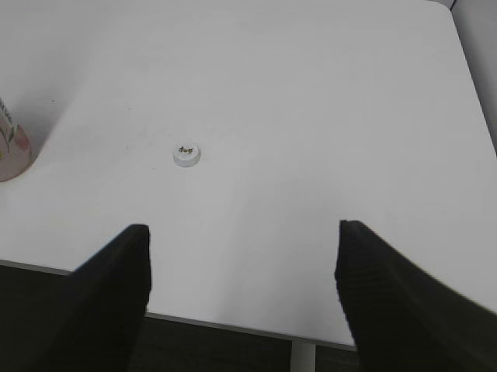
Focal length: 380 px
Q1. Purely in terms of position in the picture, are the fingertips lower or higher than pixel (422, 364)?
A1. higher

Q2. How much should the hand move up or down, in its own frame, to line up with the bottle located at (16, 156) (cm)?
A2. down by 7.2

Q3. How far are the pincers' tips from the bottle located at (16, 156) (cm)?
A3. 35.4

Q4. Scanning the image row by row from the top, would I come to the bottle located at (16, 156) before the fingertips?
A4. yes

